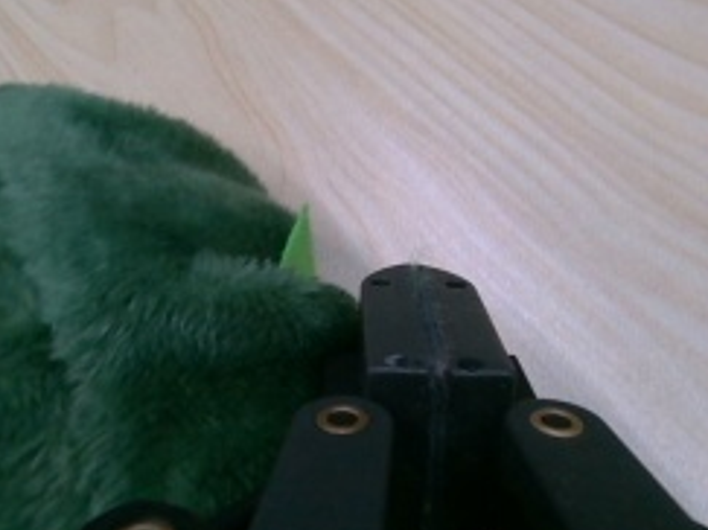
Q: I need to know which of pixel (601, 327) and pixel (563, 74) is farther from the camera.
A: Pixel (563, 74).
Q: I'd like the distance from the camera to pixel (651, 211).
A: 5.7 inches.
Q: pixel (467, 263) further than 4 inches from cam
Return a boolean.
A: True
